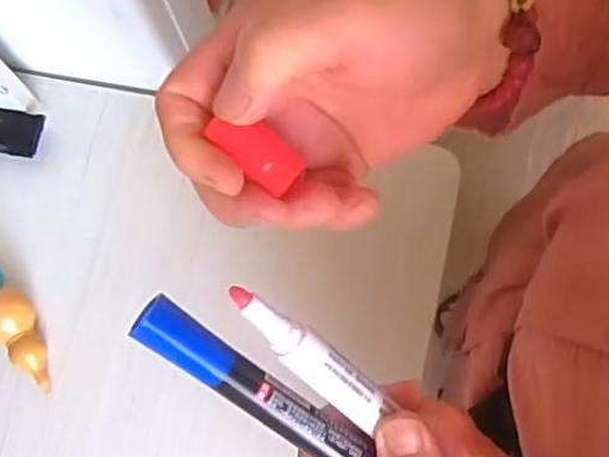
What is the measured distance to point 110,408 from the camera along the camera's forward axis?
42.1 centimetres

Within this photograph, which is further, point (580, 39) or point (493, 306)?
point (493, 306)

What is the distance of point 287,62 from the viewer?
0.20 meters

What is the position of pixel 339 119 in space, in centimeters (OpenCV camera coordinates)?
(1.3, -3.8, 25.5)

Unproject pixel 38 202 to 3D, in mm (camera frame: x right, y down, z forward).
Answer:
(-177, -16, 470)

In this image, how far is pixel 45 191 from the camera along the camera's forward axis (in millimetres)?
475

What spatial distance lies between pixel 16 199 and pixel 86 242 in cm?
5.8

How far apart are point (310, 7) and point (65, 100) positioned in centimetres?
34.0

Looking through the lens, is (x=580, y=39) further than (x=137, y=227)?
No

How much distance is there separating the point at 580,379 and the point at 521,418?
0.04m

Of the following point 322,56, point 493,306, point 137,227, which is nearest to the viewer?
point 322,56

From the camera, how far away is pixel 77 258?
453 mm

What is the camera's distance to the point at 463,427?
0.775 feet

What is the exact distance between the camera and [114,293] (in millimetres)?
442

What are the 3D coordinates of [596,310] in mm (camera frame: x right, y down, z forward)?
(112, 32, 263)

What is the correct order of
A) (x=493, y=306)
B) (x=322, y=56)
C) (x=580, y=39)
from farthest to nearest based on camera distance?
1. (x=493, y=306)
2. (x=580, y=39)
3. (x=322, y=56)

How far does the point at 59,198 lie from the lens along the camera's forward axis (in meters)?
0.47

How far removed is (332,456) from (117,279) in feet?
0.85

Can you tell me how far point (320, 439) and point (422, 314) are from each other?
0.652ft

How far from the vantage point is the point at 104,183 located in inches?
18.73

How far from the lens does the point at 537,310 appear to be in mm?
308

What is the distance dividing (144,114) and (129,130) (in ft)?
0.05
